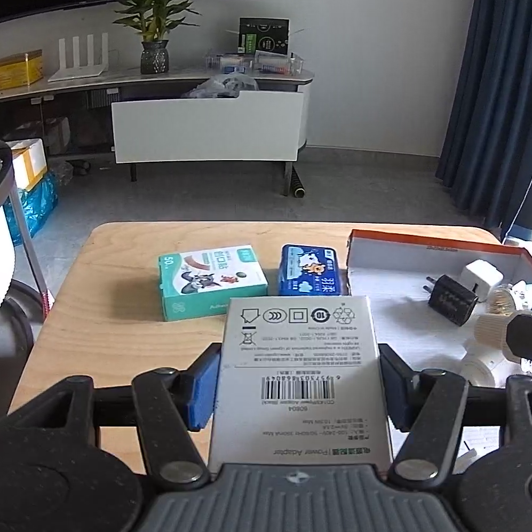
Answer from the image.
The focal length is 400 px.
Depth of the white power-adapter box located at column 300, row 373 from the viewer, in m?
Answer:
0.122 m.
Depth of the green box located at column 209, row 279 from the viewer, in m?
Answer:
0.359 m.
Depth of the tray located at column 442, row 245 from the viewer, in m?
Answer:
0.431 m.
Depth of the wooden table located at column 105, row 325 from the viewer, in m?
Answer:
0.337 m.
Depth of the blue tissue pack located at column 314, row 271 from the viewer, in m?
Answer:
0.383 m.
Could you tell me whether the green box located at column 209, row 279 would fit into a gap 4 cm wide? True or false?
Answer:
False.
